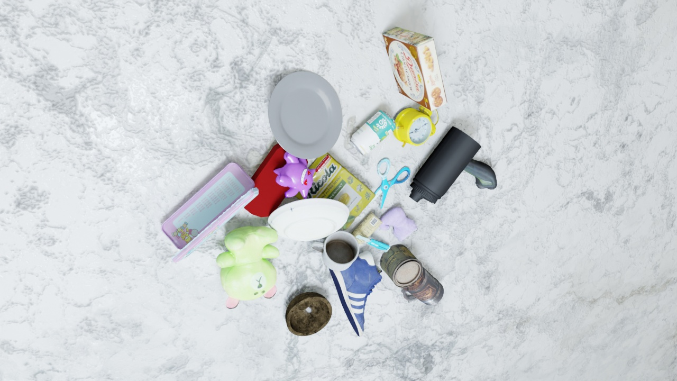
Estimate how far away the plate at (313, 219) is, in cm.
107.7
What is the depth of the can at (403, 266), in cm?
128.3
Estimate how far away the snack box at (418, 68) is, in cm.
100.4
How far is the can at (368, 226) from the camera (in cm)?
120.7
